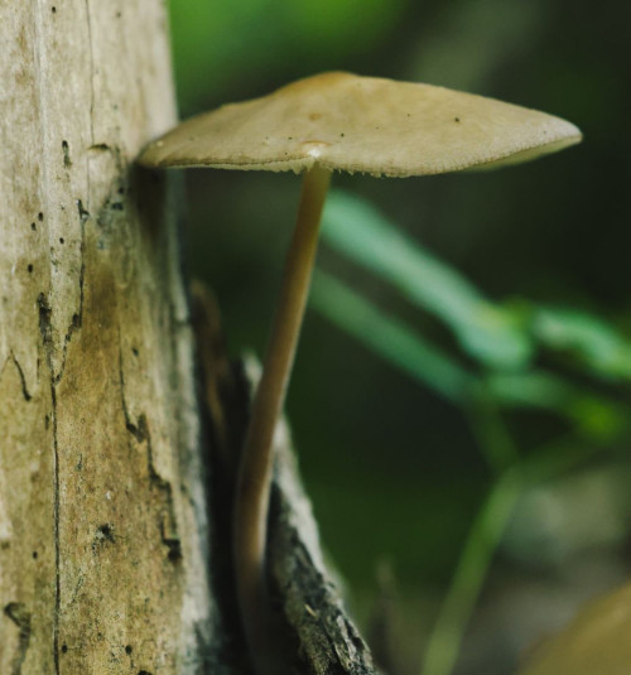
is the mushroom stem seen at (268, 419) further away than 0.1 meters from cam yes
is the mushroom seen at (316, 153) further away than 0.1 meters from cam yes
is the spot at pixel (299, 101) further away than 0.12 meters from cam yes
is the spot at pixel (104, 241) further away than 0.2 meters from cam no
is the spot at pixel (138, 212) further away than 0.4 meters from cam no
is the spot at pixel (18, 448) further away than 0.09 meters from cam yes
